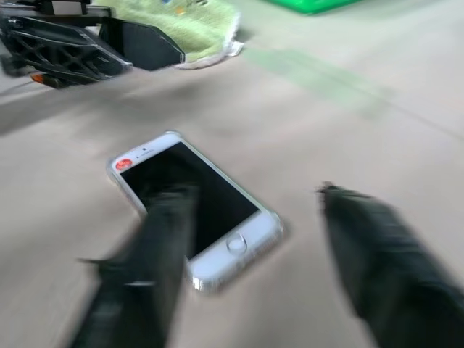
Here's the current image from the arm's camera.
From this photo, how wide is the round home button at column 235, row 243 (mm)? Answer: 10
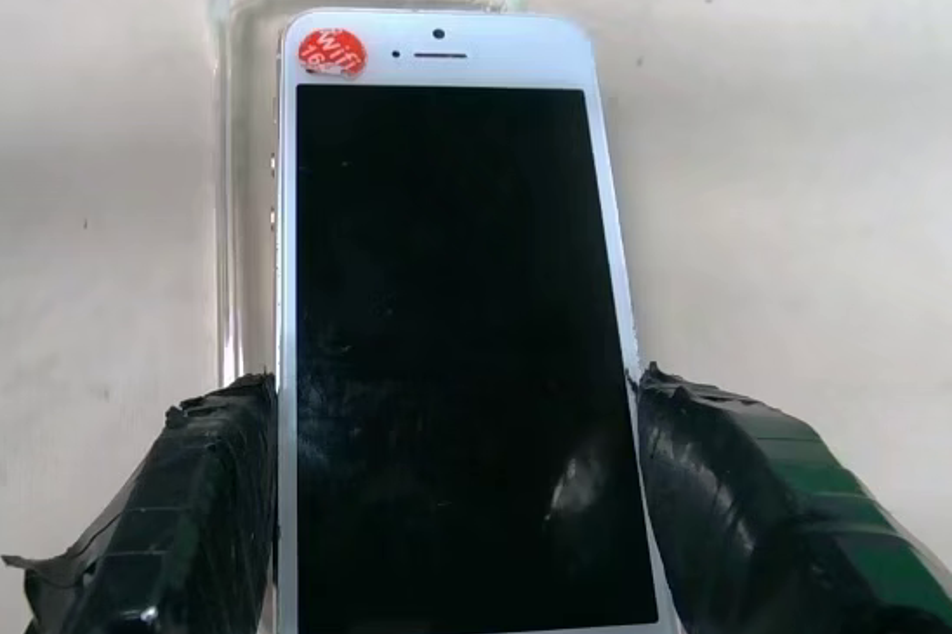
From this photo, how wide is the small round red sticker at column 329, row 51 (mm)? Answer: 11
